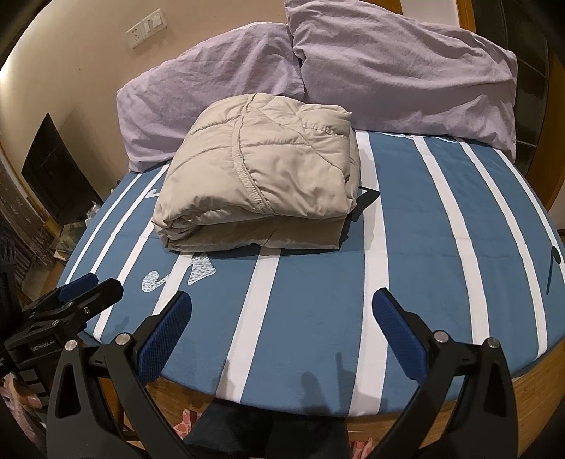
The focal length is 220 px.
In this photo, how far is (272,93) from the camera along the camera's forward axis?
43.7 cm

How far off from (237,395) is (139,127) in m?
0.70

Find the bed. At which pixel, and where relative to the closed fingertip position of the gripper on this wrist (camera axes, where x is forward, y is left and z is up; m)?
(318, 300), offset (0.091, -0.037, -0.039)

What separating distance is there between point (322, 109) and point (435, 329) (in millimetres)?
306

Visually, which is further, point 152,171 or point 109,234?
point 152,171

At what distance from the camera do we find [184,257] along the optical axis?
0.31 m

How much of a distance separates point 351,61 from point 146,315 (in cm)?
58.1

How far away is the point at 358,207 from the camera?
293 millimetres

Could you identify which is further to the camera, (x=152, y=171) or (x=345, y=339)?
(x=152, y=171)

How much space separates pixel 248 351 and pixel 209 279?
111mm

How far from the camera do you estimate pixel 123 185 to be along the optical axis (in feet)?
1.91

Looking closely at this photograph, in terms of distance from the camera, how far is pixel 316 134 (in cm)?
24.6

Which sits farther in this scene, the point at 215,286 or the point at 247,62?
the point at 247,62

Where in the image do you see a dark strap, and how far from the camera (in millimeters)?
[367, 197], 301 millimeters

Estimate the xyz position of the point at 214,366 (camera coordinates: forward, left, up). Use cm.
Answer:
(19.2, 7.2, -14.6)

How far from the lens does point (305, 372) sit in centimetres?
17.3

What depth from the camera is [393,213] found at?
272 mm

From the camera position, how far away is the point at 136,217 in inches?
16.50

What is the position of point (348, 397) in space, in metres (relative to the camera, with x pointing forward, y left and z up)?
(0.147, -0.060, -0.152)
